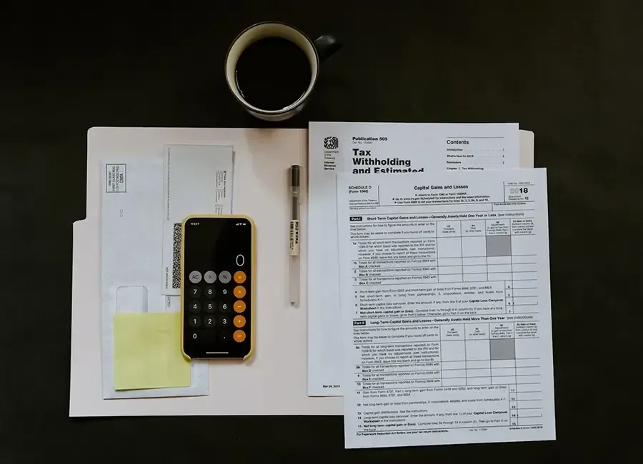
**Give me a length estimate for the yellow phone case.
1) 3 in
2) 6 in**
2

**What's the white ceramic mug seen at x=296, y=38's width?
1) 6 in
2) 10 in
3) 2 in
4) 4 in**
4

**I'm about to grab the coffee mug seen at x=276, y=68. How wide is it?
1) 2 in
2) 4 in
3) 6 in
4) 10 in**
2

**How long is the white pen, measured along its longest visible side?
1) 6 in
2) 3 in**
1

